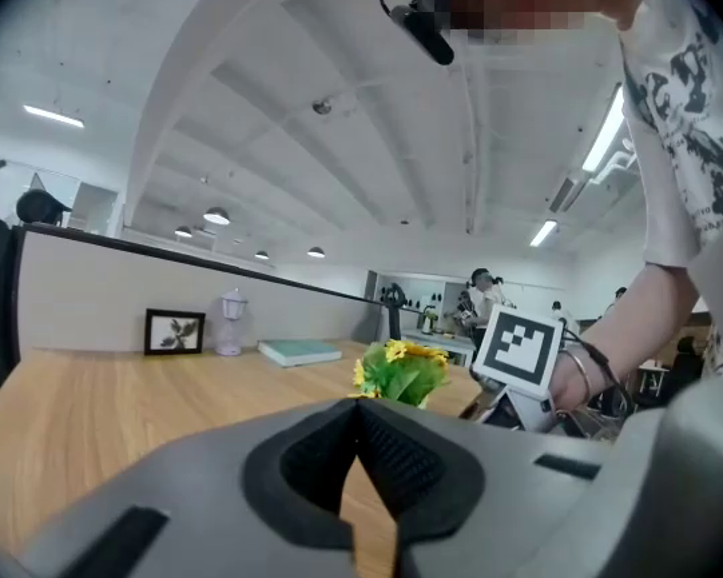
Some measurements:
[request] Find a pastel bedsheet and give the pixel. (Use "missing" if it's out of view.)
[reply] missing
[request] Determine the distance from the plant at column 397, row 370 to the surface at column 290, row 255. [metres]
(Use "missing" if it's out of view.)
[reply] 6.73 m.
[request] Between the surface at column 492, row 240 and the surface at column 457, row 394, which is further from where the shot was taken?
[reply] The surface at column 492, row 240.
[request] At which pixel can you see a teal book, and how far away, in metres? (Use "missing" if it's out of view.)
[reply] column 302, row 353, 0.57 m
